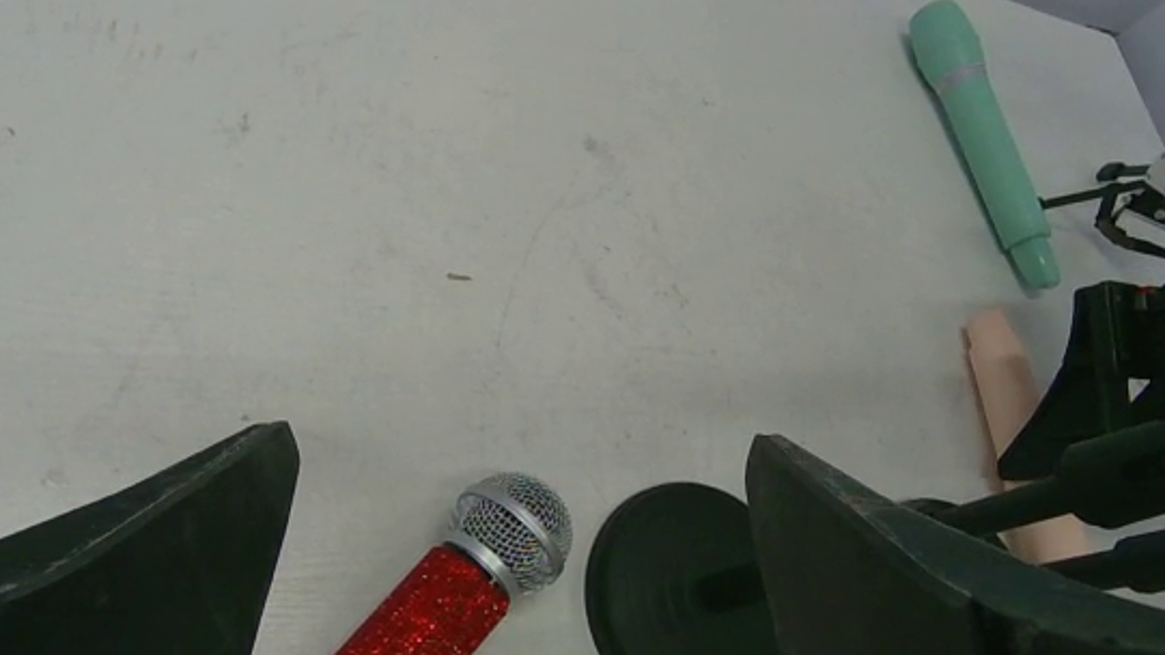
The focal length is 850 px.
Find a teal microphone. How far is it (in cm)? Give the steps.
Position in the image: (948, 50)
Edge pixels: (930, 5), (1036, 288)
Apparent size = √((1036 − 930)² + (288 − 5)²) = 302 px
Real size ≈ 23.1 cm
Distance from the camera = focal length × real size / apparent size = 850 × 23.1 / 302 = 65.0 cm
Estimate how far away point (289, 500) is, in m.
0.150
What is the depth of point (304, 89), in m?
0.423
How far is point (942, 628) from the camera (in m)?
0.077
